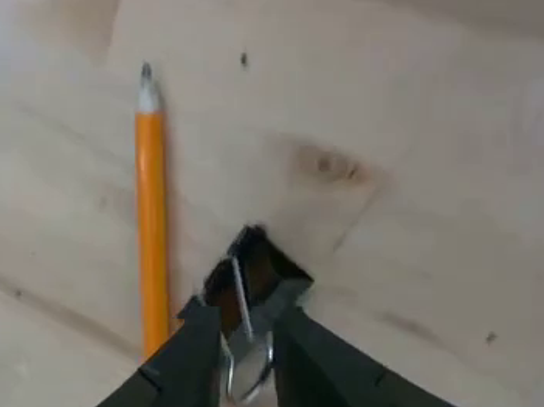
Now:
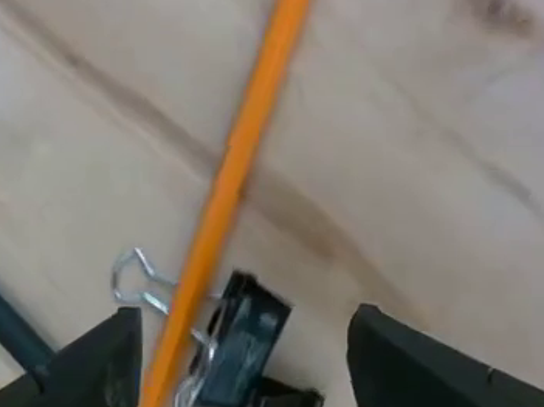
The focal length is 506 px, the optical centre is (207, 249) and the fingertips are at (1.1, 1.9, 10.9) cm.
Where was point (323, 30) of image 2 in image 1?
[187, 223]
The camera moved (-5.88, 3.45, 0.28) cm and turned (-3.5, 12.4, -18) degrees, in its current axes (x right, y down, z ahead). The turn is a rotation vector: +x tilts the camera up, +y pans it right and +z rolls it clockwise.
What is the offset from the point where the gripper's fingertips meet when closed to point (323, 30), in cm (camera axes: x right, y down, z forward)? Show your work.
In image 1: (187, 223)
Lens distortion: small
Without the rotation = (187, 223) rotated by (3.5, -12.4, 18) degrees = (90, 168)
Disparity in x = 90 - 323 = -233 px
Pixels from centre = 90 - 207 = -117 px
Depth = (focal length · move right - pixels from centre · move ahead) / disparity = (506 · (-5.88) - (-117) · 0.28) / (-233) = (-2975.28 - (-32.76)) / (-233) = -2942.52 / (-233) = 12.6 cm
Right of the camera = (x - centre x) · depth / focal length = (323 - 207) · 12.6 / 506 = 2.9 cm
Down from the camera = (y - centre y) · depth / focal length = (30 - 249) · 12.6 / 506 = -5.5 cm
From the fingertips = (right, down, depth) - fingertips = (2.9, -5.5, 12.6) - (1.1, 1.9, 10.9) = (1.8, -7.4, 1.7) cm
Would closing now pinch that exact spot? no
